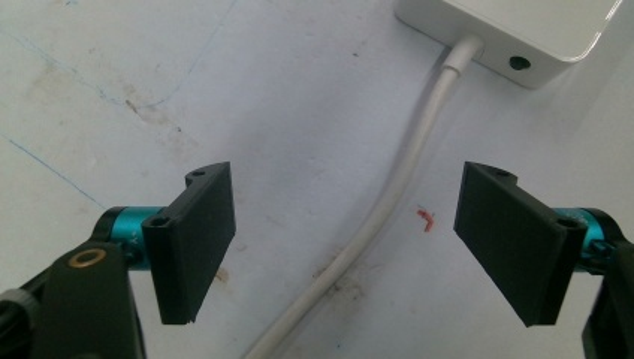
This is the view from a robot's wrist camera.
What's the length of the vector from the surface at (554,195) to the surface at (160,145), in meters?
Roughly 0.21 meters.
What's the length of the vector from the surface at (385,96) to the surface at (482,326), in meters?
Roughly 0.12 meters.
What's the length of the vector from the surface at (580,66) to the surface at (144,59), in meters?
Roughly 0.23 meters.
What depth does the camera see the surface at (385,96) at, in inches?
Roughly 7 inches.
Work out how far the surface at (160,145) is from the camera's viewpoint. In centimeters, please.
Roughly 18 centimeters.
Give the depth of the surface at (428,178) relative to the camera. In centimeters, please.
Roughly 16 centimeters.
